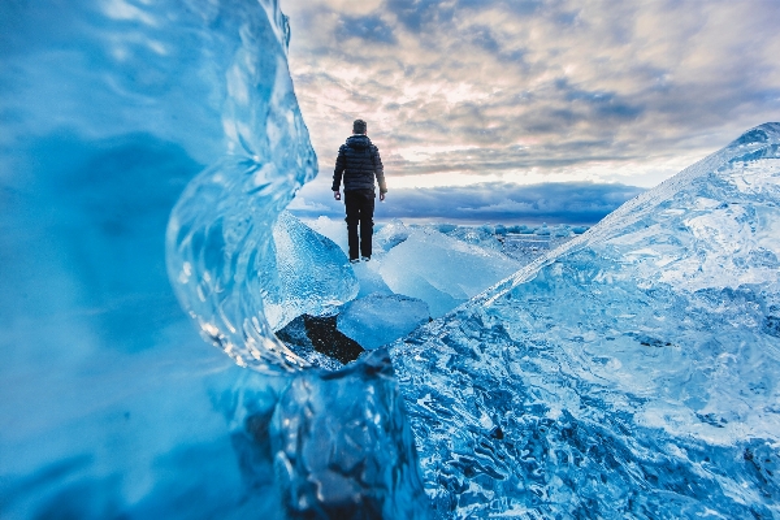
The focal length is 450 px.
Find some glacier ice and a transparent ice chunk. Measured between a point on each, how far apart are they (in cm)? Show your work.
Glacier ice: pixel (442, 269), depth ≈ 424.5 cm
Transparent ice chunk: pixel (381, 319), depth ≈ 337.0 cm
Gap across the image ≈ 66.1 cm
Depth gap = 424.5 − 337.0 = 87.5 cm
Distance = √(gap across the image² + depth gap²) = √(66.1² + 87.5²) = 109.7 cm
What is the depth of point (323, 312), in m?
4.210
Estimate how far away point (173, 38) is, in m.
1.635
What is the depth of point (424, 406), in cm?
205.3
